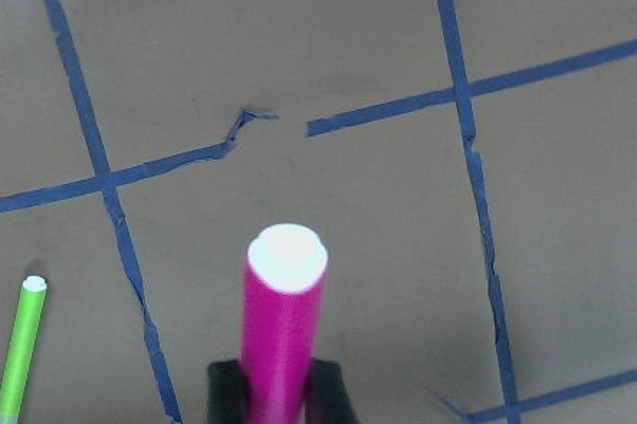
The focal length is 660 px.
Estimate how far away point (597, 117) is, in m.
0.444
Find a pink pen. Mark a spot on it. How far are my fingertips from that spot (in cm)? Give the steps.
Where the fingertips would meet: pixel (274, 411), depth ≈ 16.0 cm
Pink pen: pixel (286, 259), depth ≈ 12.6 cm
Forward = object depth − fingertip depth = 12.6 − 16.0 = -3.4 cm
Right of the fingertips ≈ 0.0 cm
Down from the fingertips ≈ -4.1 cm
Straight-line distance = √(forward² + right² + down²) = √((-3.4)² + 0.0² + (-4.1)²) = 5.3 cm
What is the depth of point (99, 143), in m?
0.425
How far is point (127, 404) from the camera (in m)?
0.463
